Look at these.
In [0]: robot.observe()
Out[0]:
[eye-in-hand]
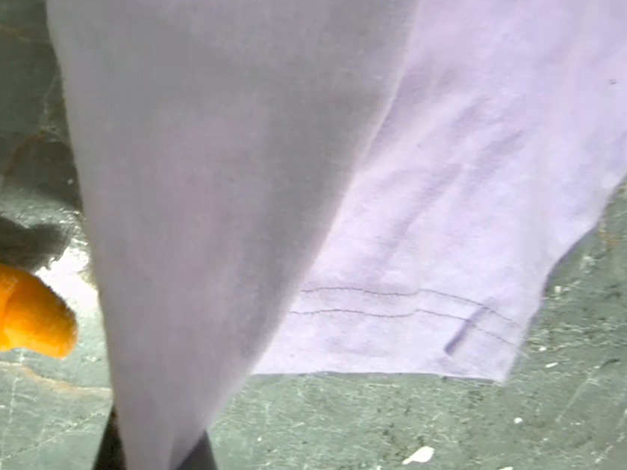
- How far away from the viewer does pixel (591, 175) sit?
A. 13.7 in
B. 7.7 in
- B
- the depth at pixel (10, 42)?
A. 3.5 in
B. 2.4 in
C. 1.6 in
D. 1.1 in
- A
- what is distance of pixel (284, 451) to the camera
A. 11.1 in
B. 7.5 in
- B
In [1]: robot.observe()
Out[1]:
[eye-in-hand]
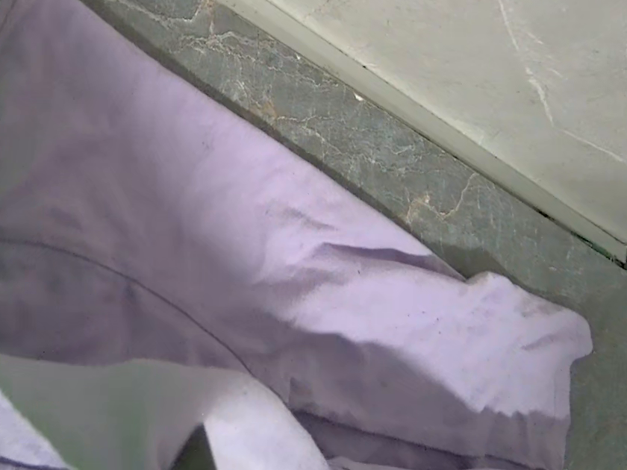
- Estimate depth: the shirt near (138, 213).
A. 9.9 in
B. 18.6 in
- A
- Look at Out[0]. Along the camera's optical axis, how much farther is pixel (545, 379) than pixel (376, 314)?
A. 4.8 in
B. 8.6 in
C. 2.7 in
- C
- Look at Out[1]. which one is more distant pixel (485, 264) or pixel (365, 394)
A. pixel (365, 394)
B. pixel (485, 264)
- B
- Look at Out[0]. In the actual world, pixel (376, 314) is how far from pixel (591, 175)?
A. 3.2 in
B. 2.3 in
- A
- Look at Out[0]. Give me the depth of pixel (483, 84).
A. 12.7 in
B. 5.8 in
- B
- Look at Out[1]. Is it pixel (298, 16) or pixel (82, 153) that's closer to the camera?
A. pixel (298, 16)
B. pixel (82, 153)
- B
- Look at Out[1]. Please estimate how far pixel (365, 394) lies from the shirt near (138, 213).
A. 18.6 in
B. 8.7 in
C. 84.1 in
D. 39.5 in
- B
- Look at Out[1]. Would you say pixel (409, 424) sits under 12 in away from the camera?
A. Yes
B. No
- B
